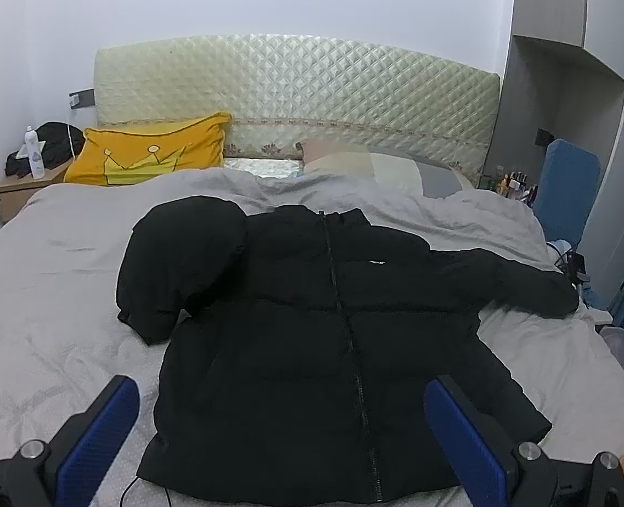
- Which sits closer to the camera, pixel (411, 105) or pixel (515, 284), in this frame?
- It looks like pixel (515, 284) is nearer.
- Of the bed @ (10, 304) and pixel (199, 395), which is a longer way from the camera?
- The bed @ (10, 304).
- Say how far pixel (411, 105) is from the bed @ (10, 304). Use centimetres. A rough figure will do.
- That's roughly 142 centimeters.
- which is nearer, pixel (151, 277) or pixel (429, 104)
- Pretty sure it's pixel (151, 277).
